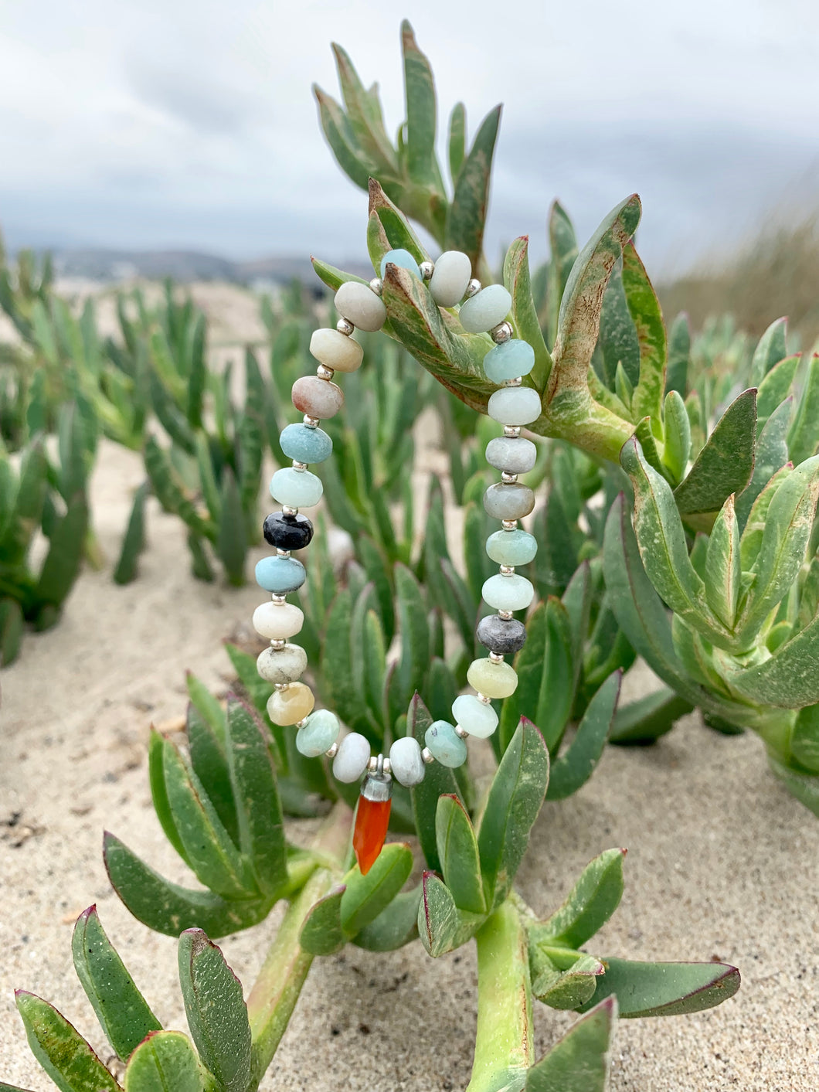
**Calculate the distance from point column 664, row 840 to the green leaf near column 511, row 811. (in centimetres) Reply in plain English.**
In the real scene, point column 664, row 840 and the green leaf near column 511, row 811 are separated by 6.2 centimeters, point to point.

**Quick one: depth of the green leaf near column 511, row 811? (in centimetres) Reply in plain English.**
The green leaf near column 511, row 811 lies at roughly 15.9 centimeters from the camera.

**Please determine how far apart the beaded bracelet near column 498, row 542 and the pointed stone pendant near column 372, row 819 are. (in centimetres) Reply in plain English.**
The straight-line distance between the beaded bracelet near column 498, row 542 and the pointed stone pendant near column 372, row 819 is 4.6 centimeters.

